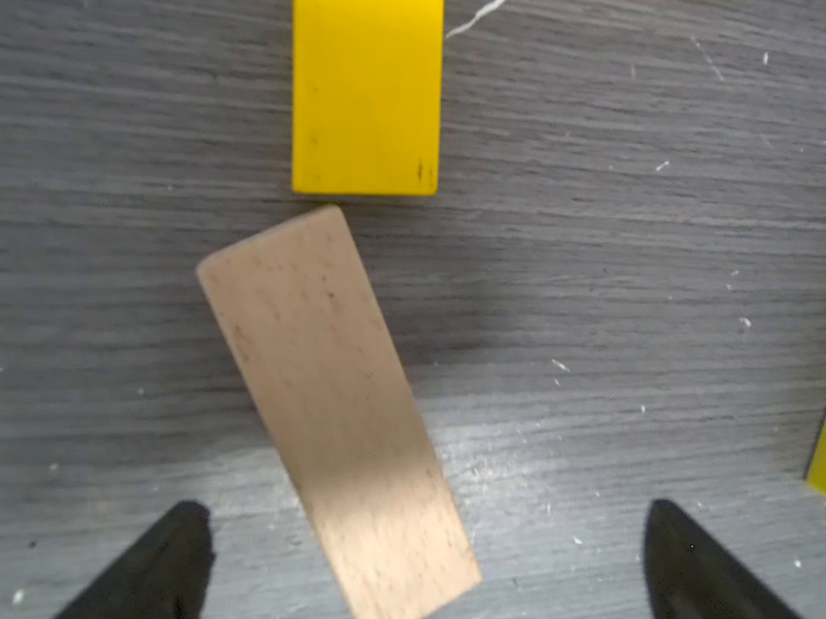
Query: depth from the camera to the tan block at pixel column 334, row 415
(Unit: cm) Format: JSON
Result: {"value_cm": 9.6}
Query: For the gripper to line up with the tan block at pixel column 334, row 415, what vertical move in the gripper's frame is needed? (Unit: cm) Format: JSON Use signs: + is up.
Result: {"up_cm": 1.8}
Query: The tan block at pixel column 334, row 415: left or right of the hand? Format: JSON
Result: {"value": "left"}
